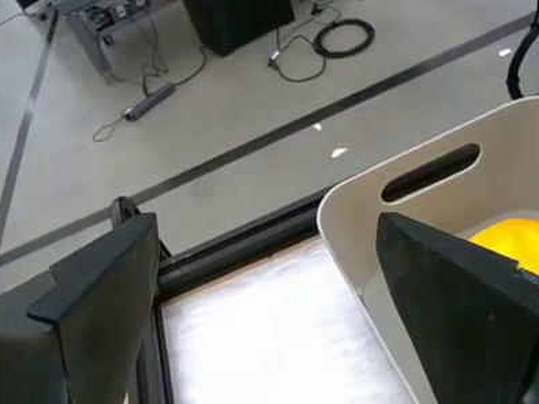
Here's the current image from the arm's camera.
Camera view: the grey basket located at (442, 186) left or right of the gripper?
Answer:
Measured against the claw, the grey basket located at (442, 186) lies right.
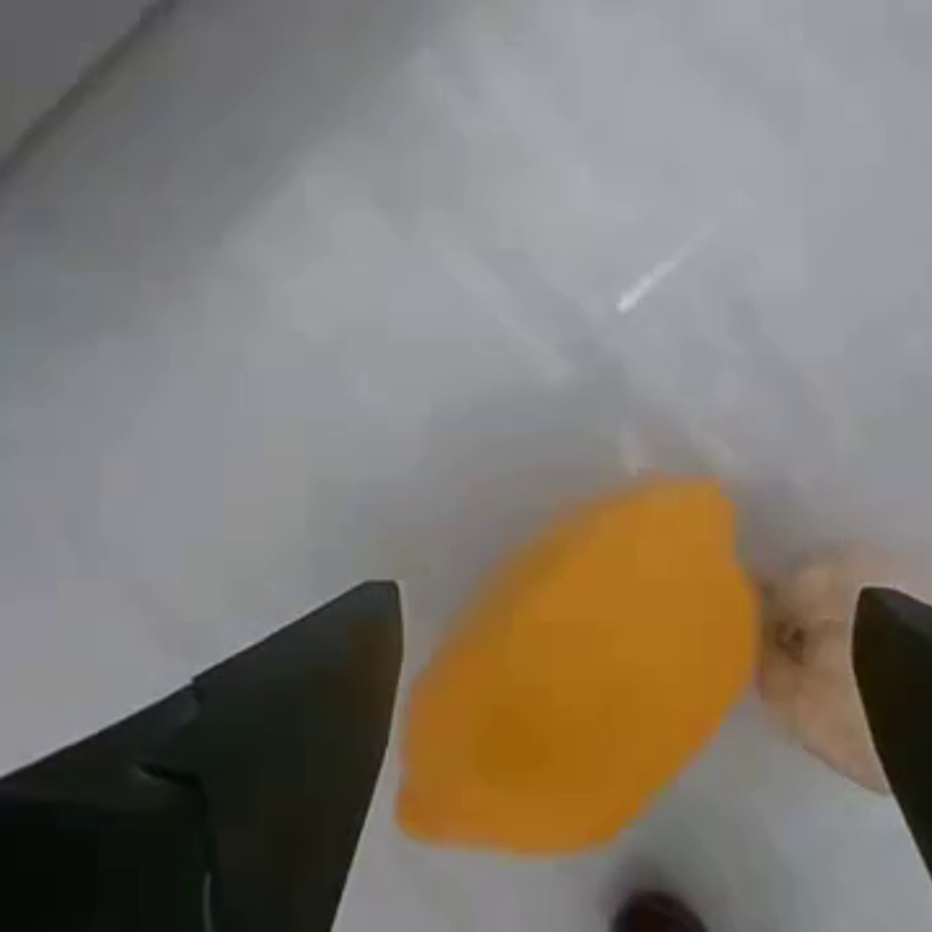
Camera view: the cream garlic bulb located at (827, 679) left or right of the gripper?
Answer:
Measured against the claw, the cream garlic bulb located at (827, 679) lies right.
